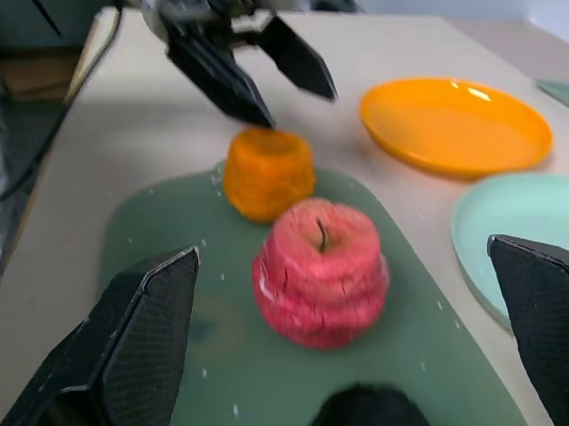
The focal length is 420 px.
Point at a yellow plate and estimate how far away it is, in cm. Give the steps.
Position in the image: (487, 134)
Opposite edges: (362, 104), (549, 151)
Size in the image = sqrt((549 - 362)^2 + (151 - 104)^2) = 193 px
True size ≈ 18.9 cm
Depth = focal length * true size / size in the image = 420 * 18.9 / 193 = 41.1 cm
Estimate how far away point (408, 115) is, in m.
0.46
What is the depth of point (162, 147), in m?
0.38
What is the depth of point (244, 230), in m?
0.30
